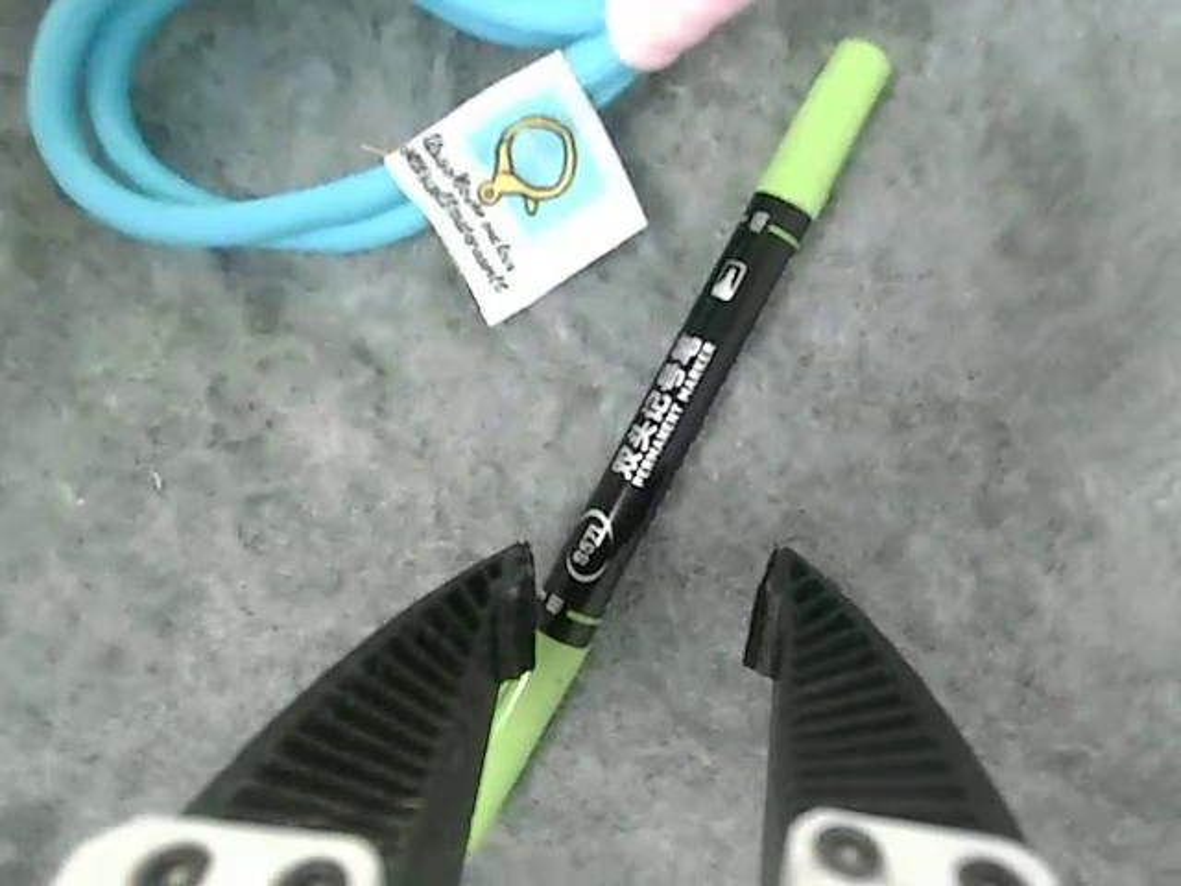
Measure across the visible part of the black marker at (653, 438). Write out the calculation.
Physical size ≈ 1.0 cm
Opposite edges: (629, 425), (684, 454)
Size in the image = √((684 - 629)² + (454 - 425)²) = 62 px
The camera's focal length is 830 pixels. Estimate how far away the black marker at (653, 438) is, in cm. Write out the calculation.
Depth = focal length · physical size / size in the image = 830 · 1.0 / 62 = 13.4 cm
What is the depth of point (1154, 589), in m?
0.148
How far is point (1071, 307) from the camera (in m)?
0.139
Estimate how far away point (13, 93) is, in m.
0.122
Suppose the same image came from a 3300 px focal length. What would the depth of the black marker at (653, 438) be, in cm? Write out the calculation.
Depth = focal length · physical size / size in the image = 3300 · 1.0 / 62 = 53.2 cm
